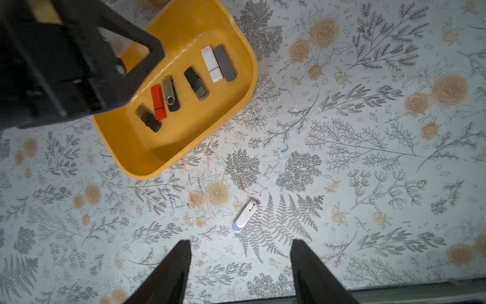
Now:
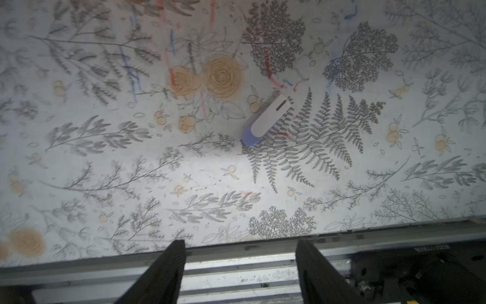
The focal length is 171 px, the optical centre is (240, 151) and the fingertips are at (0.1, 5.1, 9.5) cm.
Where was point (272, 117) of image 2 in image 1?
[248, 214]
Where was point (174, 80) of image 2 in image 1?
[192, 198]
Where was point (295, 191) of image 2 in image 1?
[275, 261]
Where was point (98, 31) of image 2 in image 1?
[155, 179]
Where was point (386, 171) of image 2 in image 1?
[341, 243]
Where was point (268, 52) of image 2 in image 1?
[240, 176]
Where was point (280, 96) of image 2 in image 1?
[251, 200]
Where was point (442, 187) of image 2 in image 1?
[396, 254]
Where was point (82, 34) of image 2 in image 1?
[148, 182]
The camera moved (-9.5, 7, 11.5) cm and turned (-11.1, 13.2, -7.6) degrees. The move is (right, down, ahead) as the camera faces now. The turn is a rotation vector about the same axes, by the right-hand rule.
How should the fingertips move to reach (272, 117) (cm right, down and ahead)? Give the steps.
In image 1: (248, 214)
Lens distortion: small
With the camera's turn undone = (248, 214) rotated by (11.1, -13.2, 7.6) degrees = (203, 177)
Parallax in x = 203 − 272 = -69 px
Pixels from centre = 203 − 240 = -37 px
Depth = (focal length × move right − pixels from centre × move ahead) / parallax = (171 × (-9.5) − (-37) × 11.5) / (-69) = (-1624.5 − (-425.5)) / (-69) = -1199 / (-69) = 17.4 cm
Right of the camera ≈ 3.3 cm
Down from the camera ≈ -3.2 cm
From the fingertips = (right, down, depth) − fingertips = (3.3, -3.2, 17.4) − (0.1, 5.1, 9.5) = (3.2, -8.3, 7.9) cm
Between the fingers? no
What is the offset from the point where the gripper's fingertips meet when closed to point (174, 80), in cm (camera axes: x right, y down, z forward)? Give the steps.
In image 1: (192, 198)
Lens distortion: small, but non-square pixels can throw off triangulation
Depth ≈ 16.9 cm
Right of the camera ≈ -6.6 cm
Down from the camera ≈ -6.6 cm
From the fingertips = (right, down, depth) − fingertips = (-6.6, -6.6, 16.9) − (0.1, 5.1, 9.5) = (-6.7, -11.7, 7.4) cm
Between the fingers? no
